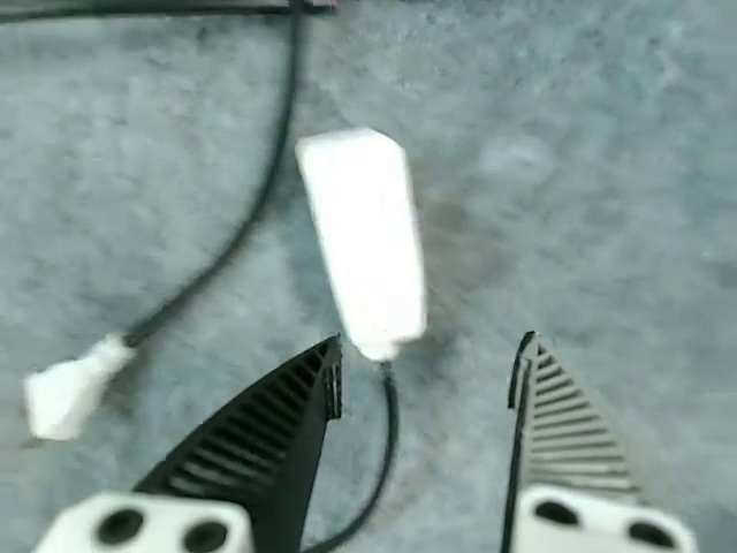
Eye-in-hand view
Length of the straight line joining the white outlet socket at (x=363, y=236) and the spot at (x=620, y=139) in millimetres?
67
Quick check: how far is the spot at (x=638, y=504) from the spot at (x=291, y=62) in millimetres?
121
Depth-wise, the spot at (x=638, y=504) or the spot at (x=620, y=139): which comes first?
spot at (x=638, y=504)
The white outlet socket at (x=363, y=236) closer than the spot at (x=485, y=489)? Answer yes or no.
Yes.
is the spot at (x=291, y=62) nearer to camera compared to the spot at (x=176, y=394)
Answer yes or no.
Yes.
